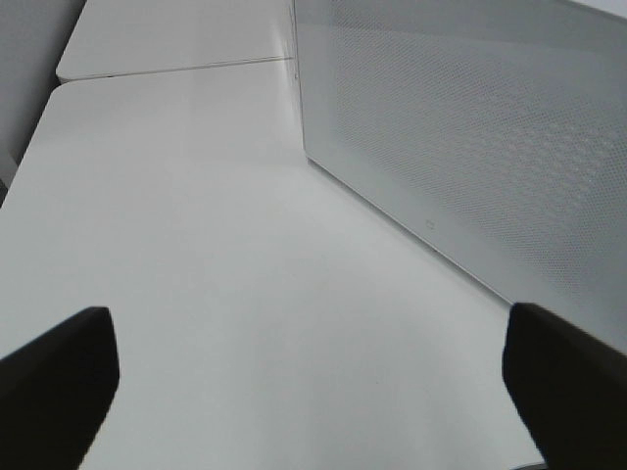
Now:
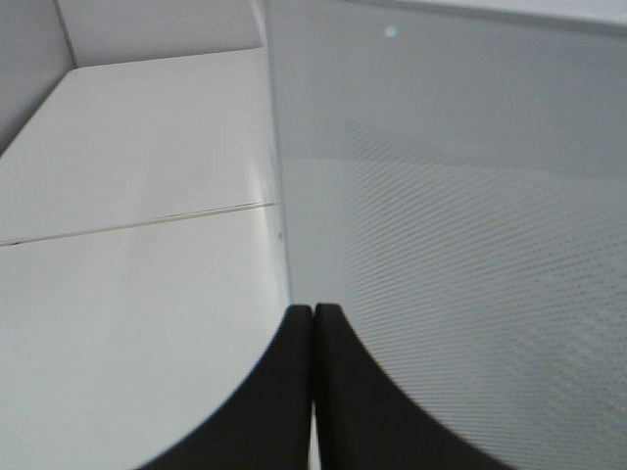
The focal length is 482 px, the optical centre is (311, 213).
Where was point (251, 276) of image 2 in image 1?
[274, 103]
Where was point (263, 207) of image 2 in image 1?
[283, 60]
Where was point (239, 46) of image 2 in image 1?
out of view
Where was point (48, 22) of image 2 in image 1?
out of view
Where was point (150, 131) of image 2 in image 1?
out of view
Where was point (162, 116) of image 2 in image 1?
out of view
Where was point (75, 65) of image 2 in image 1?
out of view
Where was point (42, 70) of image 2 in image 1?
out of view
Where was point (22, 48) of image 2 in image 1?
out of view
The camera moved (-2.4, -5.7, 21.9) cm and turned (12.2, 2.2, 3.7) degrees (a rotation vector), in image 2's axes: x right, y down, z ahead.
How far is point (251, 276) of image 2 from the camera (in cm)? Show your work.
In image 1: (274, 103)
Lens distortion: small
Without the rotation = (274, 103) rotated by (-12.2, -2.2, -3.7) degrees = (253, 210)
Shift in y = 210 - 276 = -66 px
Pixels from centre = 210 - 213 = -3 px
Depth = (focal length * move down - pixels from centre * move ahead) / shift = (482 * (-5.7) - (-3) * 21.9) / (-66) = (-2747.4 - (-65.7)) / (-66) = -2681.7 / (-66) = 40.6 cm
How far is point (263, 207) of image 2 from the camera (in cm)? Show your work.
In image 1: (283, 60)
Lens distortion: small
Without the rotation = (283, 60) rotated by (-12.2, -2.2, -3.7) degrees = (260, 170)
Shift in y = 170 - 207 = -37 px
Pixels from centre = 170 - 213 = -43 px
Depth = (focal length * move down - pixels from centre * move ahead) / shift = (482 * (-5.7) - (-43) * 21.9) / (-37) = (-2747.4 - (-941.7)) / (-37) = -1805.7 / (-37) = 48.8 cm
